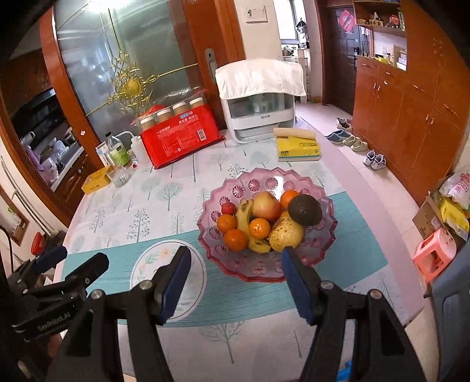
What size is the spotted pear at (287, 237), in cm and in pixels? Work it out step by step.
Actual size ~ 6.0 cm
Endpoints: (272, 227), (298, 245)
Apparent size = sqrt((298 - 272)**2 + (245 - 227)**2) = 32 px
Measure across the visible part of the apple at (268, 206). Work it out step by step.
Actual size ~ 6.3 cm
Endpoints: (253, 202), (281, 210)
Apparent size = sqrt((281 - 253)**2 + (210 - 202)**2) = 29 px
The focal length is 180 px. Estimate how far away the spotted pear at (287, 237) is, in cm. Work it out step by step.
Depth = focal length * actual size / apparent size = 180 * 6.0 / 32 = 33.8 cm
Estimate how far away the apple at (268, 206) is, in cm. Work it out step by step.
Depth = focal length * actual size / apparent size = 180 * 6.3 / 29 = 39.1 cm
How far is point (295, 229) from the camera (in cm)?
31.8
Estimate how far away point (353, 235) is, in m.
0.34
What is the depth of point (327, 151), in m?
0.55
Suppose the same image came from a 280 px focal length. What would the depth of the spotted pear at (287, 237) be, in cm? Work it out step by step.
Depth = focal length * actual size / apparent size = 280 * 6.0 / 32 = 52.5 cm
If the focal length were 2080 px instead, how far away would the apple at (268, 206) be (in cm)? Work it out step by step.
Depth = focal length * actual size / apparent size = 2080 * 6.3 / 29 = 451.9 cm
